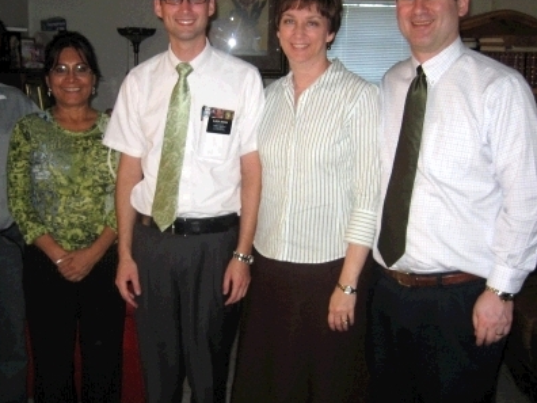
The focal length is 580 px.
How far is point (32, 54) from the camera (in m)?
4.40
